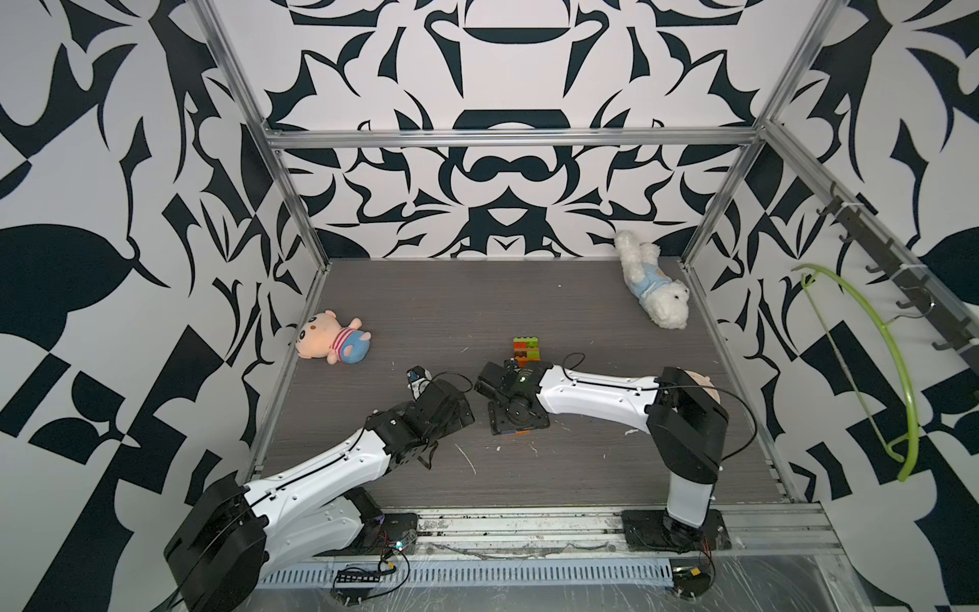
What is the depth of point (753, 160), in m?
0.979
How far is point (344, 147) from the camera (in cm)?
98.0
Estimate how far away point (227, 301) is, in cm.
83.8
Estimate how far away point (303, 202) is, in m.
1.105
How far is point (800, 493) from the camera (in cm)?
84.2
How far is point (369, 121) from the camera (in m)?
0.930
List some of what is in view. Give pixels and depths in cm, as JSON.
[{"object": "white slotted cable duct", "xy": [620, 570], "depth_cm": 72.2}, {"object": "white plush dog blue shirt", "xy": [665, 298], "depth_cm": 102.0}, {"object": "pink plush pig toy", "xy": [319, 334], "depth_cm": 94.9}, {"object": "green plastic hoop", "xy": [806, 279], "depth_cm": 80.4}]
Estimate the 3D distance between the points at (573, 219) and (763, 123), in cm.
49.9
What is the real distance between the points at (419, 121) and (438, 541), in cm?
91.8
